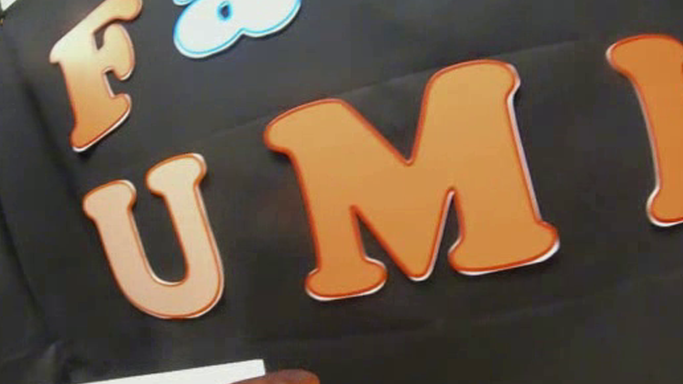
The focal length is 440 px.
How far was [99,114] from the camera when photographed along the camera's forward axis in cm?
70.4

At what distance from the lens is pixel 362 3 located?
571 millimetres

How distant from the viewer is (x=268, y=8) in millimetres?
609

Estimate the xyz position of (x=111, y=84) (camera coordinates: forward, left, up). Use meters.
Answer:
(0.695, 0.415, 0.242)

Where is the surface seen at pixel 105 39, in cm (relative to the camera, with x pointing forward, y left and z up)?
(69.7, 43.9, 35.7)

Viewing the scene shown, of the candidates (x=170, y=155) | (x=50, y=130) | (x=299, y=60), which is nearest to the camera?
(x=299, y=60)

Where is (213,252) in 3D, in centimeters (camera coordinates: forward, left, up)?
(64.6, 20.0, -10.7)

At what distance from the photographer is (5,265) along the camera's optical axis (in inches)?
29.03

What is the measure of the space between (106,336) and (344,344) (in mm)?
551

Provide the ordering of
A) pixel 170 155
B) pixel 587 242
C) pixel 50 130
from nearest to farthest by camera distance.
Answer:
1. pixel 587 242
2. pixel 170 155
3. pixel 50 130

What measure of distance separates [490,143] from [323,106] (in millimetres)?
231

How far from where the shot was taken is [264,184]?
0.62m

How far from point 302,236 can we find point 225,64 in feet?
1.07

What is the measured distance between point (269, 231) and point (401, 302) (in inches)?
8.85

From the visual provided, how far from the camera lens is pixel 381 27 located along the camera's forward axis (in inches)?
22.22

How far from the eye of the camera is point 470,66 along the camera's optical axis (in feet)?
1.75

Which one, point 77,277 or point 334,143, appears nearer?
point 334,143

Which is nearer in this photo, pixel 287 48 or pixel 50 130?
pixel 287 48

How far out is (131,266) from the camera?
0.70m

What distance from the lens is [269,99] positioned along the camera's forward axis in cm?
60.8

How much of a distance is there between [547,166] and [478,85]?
14.7 centimetres

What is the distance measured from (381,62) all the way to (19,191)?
83.9 cm

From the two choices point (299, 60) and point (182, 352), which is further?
point (182, 352)
